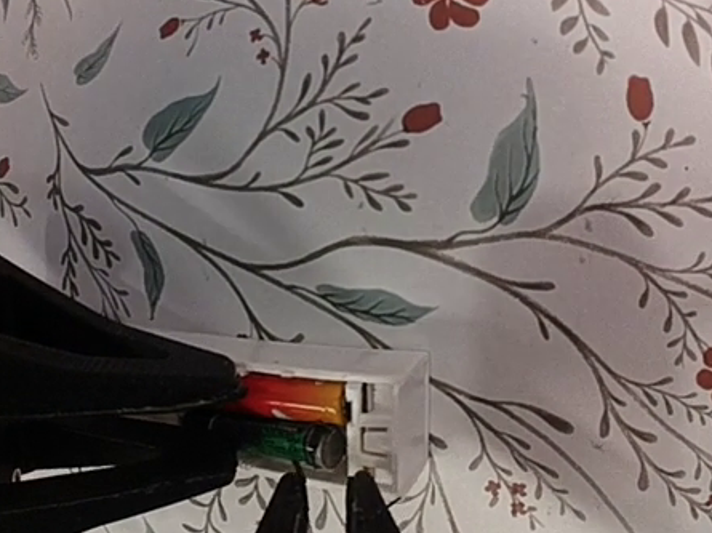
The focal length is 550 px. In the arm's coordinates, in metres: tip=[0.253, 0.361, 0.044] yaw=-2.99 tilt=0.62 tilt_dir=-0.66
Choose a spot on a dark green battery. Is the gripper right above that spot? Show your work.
Dark green battery: at (317, 447)
Where the gripper would land: (361, 455)
Gap right in the image ~ -0.008 m
Gap up in the image ~ 0.003 m
Image right, in the arm's axes = (cos(yaw), sin(yaw)) = (cos(-2.99), sin(-2.99)) = (-0.989, -0.151)
Image up, in the arm's axes = (-sin(yaw), cos(yaw)) = (0.151, -0.989)
Move = gap right * image right + gap up * image up = -0.008 * (-0.989, -0.151) + 0.003 * (0.151, -0.989) = (0.008, -0.002) m
Goal = tip + move = (0.253, 0.361) + (0.008, -0.002) = (0.261, 0.359) m
Length of the move = sqrt(0.008**2 + (-0.002)**2) = 0.008 m
Lined up (within 0.02 m)? 0.008 < 0.02, so yes
